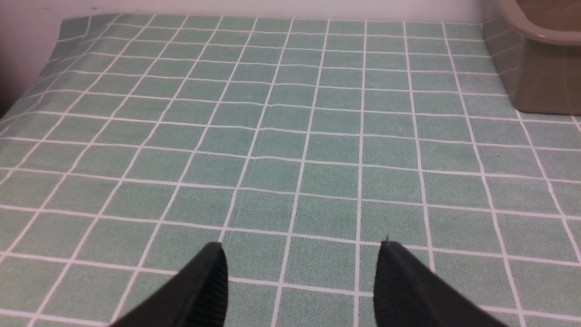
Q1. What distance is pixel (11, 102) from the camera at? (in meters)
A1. Approximately 0.727 meters.

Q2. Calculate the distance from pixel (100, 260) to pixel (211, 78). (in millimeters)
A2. Approximately 237 millimeters.

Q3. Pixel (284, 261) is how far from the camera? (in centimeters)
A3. Approximately 27.4 centimeters.

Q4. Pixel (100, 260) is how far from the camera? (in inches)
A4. Approximately 10.9 inches.

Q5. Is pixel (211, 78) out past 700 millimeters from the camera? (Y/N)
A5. N.

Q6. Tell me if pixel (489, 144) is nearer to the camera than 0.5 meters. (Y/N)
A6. Y.

